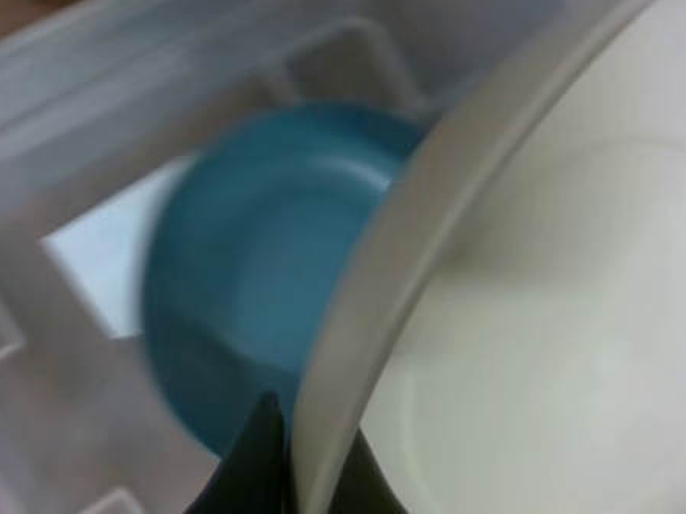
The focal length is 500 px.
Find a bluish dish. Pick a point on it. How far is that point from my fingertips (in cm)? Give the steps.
Where the fingertips would meet: at (288, 418), depth ≈ 9.5 cm
Bluish dish: at (278, 196), depth ≈ 30.7 cm
Forward = object depth - fingertip depth = 30.7 - 9.5 = 21.2 cm
Right of the fingertips ≈ -0.6 cm
Down from the fingertips ≈ -5.8 cm
Total distance = √(forward² + right² + down²) = √(21.2² + (-0.6)² + (-5.8)²) = 22.0 cm
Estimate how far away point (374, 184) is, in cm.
32.0
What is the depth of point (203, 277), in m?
0.288
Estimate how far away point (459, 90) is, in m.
0.345
